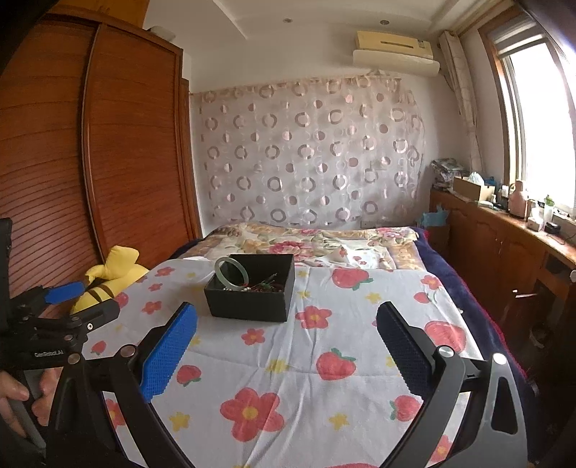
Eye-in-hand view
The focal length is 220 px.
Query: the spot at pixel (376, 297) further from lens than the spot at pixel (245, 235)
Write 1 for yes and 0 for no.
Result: 0
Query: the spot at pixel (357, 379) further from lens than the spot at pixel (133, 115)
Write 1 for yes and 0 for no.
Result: 0
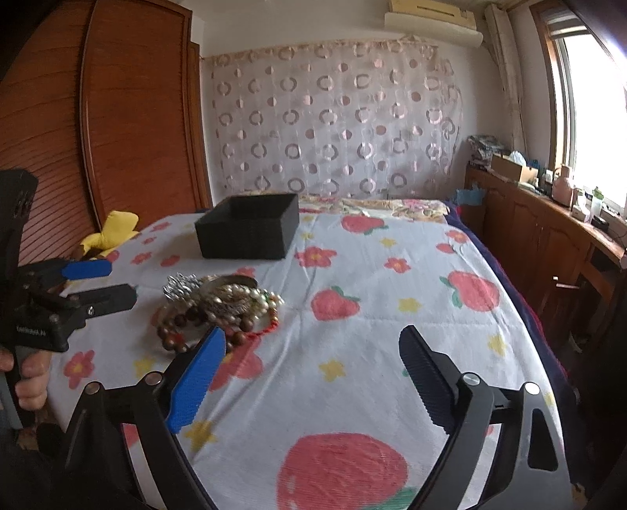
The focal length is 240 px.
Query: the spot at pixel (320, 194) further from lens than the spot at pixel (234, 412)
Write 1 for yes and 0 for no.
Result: 1
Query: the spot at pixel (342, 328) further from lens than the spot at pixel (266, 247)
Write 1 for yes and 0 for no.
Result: 0
